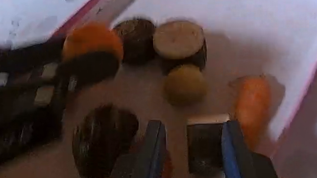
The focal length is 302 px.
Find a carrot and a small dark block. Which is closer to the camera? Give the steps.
Carrot: at (252, 99), depth ≈ 17.2 cm
Small dark block: at (205, 145), depth ≈ 13.5 cm
Depths: 13.5 < 17.2
Answer: small dark block
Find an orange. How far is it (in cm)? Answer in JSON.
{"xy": [92, 40], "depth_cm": 17.0}
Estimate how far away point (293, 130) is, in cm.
17.3
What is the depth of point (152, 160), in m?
0.095
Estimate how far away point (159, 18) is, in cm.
25.9
